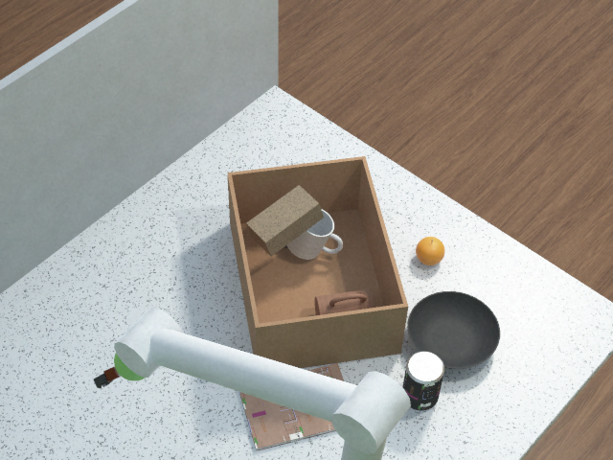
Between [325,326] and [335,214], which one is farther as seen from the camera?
[335,214]

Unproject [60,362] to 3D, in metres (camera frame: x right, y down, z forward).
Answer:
(-0.499, 0.269, 2.284)

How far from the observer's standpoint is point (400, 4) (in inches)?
167.50

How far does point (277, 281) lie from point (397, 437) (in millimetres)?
443

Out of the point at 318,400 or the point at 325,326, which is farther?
the point at 325,326

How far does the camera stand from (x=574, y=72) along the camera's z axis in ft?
13.253

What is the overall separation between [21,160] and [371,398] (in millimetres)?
1048

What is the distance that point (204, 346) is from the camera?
163.5 centimetres

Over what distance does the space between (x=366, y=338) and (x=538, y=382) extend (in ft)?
1.195

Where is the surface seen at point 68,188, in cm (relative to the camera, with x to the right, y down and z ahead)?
(-50.2, -8.8, 237.1)

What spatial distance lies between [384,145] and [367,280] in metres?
1.433

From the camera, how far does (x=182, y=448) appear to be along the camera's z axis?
216.9cm

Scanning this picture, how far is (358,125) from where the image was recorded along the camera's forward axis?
385.3cm

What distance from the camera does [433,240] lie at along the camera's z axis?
2.429m

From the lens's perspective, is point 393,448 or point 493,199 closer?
point 393,448

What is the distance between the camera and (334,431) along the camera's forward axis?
2.199 metres

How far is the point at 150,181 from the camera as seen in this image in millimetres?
2594
